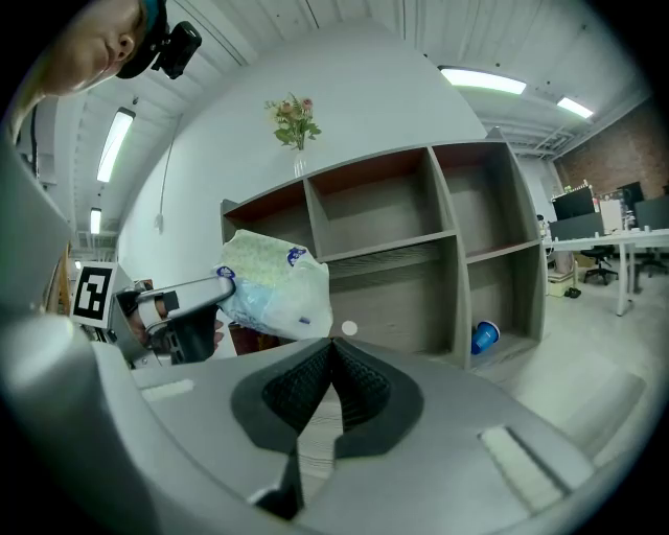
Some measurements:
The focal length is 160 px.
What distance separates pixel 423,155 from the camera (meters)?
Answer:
0.317
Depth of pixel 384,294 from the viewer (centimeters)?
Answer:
44.9
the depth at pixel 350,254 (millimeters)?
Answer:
342
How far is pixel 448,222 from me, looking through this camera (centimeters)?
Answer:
30.3
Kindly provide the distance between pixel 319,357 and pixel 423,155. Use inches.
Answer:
18.3
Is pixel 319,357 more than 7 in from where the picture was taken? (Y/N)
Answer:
N
